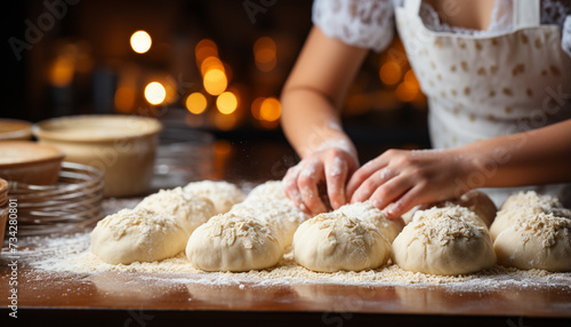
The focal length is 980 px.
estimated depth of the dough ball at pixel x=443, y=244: 107 cm.
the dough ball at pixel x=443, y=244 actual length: 11 cm.
